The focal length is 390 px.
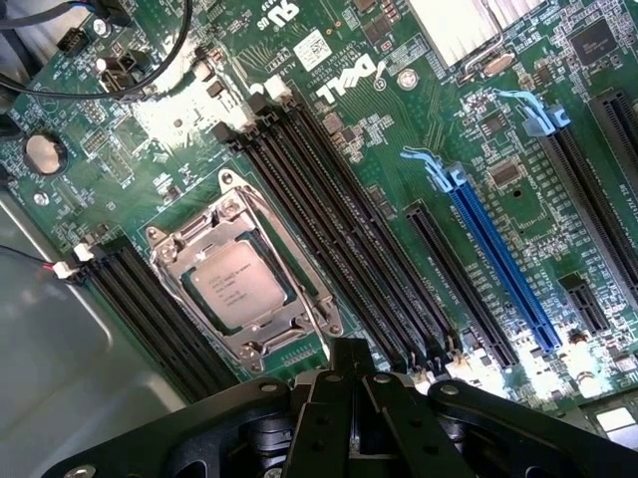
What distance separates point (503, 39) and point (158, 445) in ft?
0.567

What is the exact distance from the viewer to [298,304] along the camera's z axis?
7.90 inches

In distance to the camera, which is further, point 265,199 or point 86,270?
point 86,270

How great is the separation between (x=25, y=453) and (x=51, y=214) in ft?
0.407

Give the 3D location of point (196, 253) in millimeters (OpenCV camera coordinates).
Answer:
(-63, 5, 203)

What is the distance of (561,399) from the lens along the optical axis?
19.6cm

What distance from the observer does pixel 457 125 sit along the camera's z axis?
0.164 m

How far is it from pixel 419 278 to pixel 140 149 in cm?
15.4

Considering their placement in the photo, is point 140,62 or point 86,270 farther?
point 86,270

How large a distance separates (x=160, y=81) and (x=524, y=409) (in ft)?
0.633

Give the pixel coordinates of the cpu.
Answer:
(236,285)

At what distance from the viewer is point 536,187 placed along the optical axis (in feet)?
0.542

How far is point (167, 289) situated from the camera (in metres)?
0.218

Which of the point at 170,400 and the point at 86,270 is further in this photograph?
the point at 170,400

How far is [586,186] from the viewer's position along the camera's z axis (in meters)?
0.155

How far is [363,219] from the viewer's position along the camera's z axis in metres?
0.183

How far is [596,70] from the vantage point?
0.147 meters

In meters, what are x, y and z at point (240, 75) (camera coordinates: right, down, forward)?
(-0.035, -0.076, 0.175)
